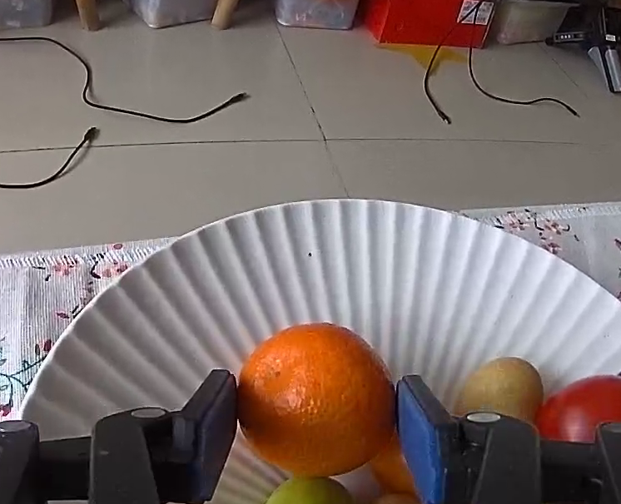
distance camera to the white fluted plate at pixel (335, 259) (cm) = 20.2
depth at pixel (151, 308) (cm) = 17.1
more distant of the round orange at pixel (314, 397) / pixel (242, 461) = pixel (242, 461)
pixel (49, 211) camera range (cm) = 67.6
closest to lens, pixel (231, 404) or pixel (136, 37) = pixel (231, 404)
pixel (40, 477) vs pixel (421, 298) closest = pixel (40, 477)
